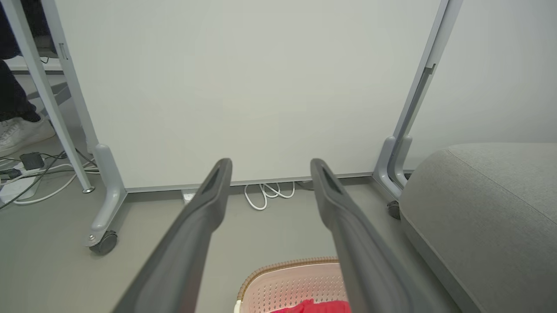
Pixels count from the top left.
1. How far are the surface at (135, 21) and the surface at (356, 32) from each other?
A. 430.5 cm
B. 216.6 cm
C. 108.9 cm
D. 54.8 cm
D
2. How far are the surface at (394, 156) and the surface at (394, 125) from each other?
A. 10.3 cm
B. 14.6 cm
B
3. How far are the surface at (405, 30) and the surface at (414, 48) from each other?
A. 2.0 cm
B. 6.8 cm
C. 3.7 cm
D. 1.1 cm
B
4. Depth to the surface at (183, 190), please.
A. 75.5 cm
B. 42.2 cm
A
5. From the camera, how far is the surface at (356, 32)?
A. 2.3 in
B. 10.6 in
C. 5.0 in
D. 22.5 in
D
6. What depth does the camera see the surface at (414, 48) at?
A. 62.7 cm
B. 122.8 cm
A
